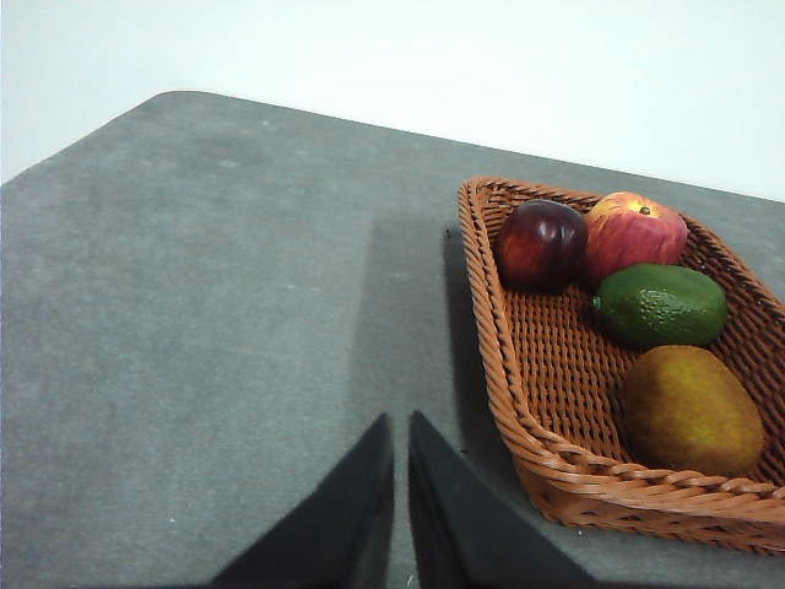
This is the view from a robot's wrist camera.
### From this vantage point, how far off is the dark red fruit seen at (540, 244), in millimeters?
Approximately 366 mm.

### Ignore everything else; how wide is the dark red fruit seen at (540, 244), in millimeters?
Probably around 60 mm.

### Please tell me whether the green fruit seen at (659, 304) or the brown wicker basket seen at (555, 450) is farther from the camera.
The green fruit.

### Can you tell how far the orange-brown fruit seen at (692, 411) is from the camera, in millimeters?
252 mm.

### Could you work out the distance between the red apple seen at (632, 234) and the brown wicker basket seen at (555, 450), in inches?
Best guess: 8.5 in.

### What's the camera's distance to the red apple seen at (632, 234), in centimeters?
37.1 cm from the camera.

